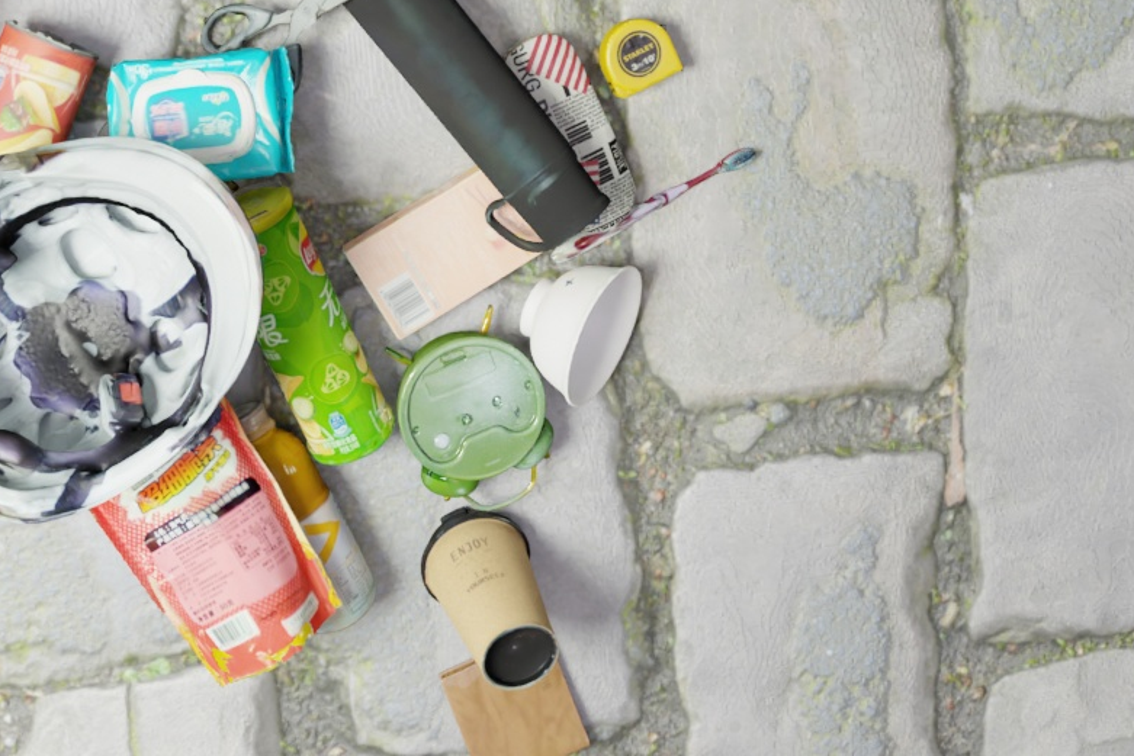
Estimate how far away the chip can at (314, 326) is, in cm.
99.6
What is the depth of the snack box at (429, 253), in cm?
104.5
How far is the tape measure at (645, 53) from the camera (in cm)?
104.3
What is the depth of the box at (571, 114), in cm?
104.3
